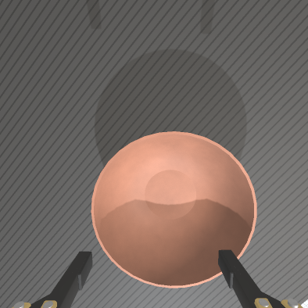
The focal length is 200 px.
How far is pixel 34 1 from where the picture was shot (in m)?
0.274

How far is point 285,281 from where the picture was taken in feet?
1.010

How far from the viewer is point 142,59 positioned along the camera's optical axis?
27.7 centimetres

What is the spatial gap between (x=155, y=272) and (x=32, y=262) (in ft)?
0.707

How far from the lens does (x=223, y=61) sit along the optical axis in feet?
0.892

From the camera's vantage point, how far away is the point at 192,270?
254mm

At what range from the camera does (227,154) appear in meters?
0.217

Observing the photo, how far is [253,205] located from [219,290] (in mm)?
186

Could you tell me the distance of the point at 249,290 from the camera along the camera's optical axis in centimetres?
11.2

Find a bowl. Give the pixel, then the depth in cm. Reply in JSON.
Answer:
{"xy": [173, 209], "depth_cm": 29.8}

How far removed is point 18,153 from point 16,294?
0.246 meters

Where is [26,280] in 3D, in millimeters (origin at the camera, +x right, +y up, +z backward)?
(-214, -213, -330)

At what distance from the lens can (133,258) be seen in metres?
0.260

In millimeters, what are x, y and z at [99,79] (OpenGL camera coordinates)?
(-76, 105, -283)
